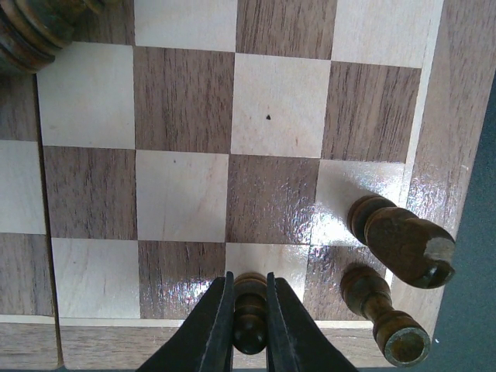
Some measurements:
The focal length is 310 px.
nearest pick (the small dark brown wooden chessman at x=414, y=247, the checkered wooden board at x=215, y=131): The small dark brown wooden chessman.
